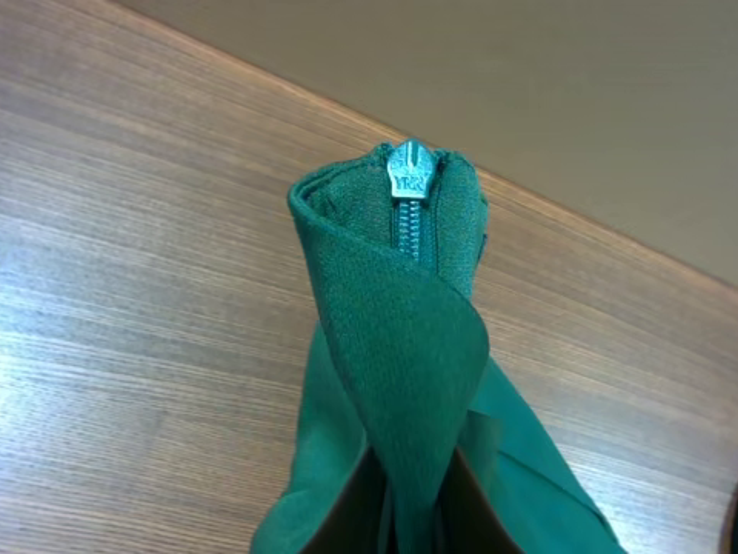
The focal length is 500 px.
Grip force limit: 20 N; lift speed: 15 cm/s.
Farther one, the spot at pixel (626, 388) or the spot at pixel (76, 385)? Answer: the spot at pixel (626, 388)
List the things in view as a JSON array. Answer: ["green garment", "zip", "wood-grain surface", "dark gripper fingers"]
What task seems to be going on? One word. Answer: Grasping
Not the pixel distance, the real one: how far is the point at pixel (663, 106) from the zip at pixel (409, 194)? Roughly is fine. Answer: 32 centimetres
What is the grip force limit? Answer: The grip force limit is 20 N.
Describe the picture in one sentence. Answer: Dark gripper fingers at the bottom edge are at a bunched green garment with a metal zip, above a wood-grain surface.
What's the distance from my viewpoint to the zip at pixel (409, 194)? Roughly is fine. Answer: 12 centimetres
